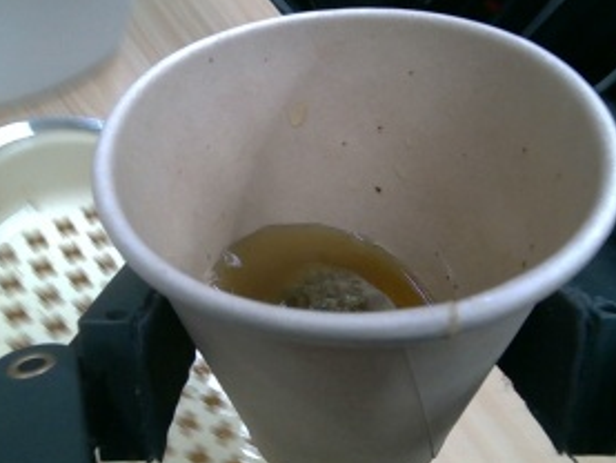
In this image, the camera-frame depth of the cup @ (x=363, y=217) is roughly 130 mm.
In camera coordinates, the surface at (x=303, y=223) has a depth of 132 mm.
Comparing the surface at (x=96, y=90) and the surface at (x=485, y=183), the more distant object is the surface at (x=96, y=90).
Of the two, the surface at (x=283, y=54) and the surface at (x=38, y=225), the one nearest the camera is the surface at (x=283, y=54).
